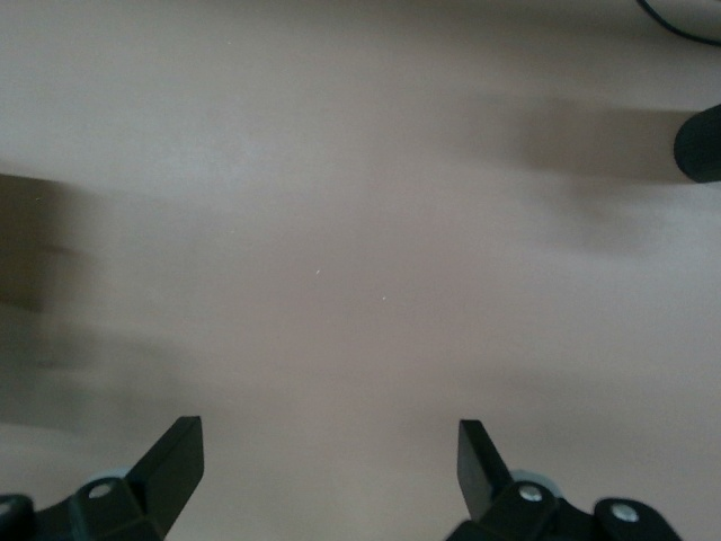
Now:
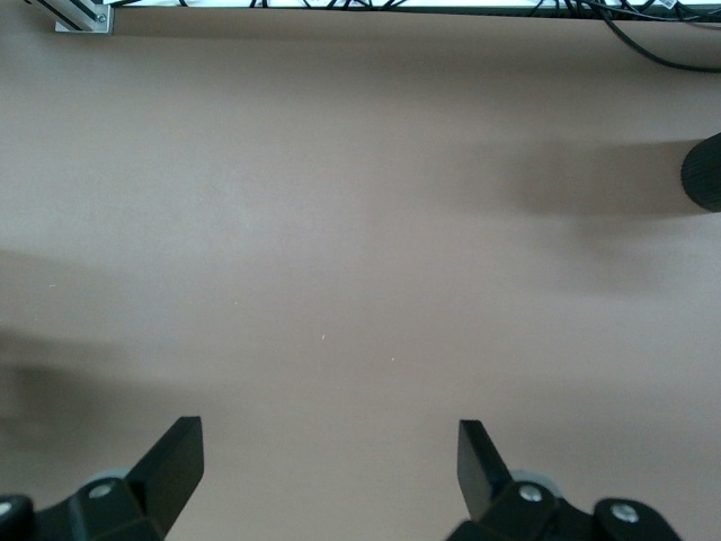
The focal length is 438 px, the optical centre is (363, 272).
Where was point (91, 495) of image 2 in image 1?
on the gripper
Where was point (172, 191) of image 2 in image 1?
[173, 110]
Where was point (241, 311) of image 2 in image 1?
[237, 240]
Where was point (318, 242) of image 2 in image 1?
[320, 178]
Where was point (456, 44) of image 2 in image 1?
out of view
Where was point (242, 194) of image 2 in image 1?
[246, 121]
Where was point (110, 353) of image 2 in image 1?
[99, 272]
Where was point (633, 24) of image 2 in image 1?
out of view
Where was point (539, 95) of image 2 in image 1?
[551, 50]
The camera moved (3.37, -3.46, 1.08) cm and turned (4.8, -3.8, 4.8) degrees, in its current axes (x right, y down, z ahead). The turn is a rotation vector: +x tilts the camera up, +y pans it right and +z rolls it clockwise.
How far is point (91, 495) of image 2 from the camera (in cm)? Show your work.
Same point in image 1: it moves with the camera, so can't triangulate
Estimated depth: about 10.3 cm
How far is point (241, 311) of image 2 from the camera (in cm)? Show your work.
Same point in image 1: (237, 240)
Lens distortion: small
Corrected for the turn = (237, 240) rotated by (-4.8, 3.8, -4.8) degrees = (267, 286)
Disparity in x = 267 - 241 = 26 px
Pixels from centre = 267 - 363 = -96 px
Depth = (focal length * move right - pixels from centre * move ahead) / disparity = (438 * 3.37 - (-96) * 1.08) / 26 = (1476.06 - (-103.68)) / 26 = 1579.74 / 26 = 60.8 cm
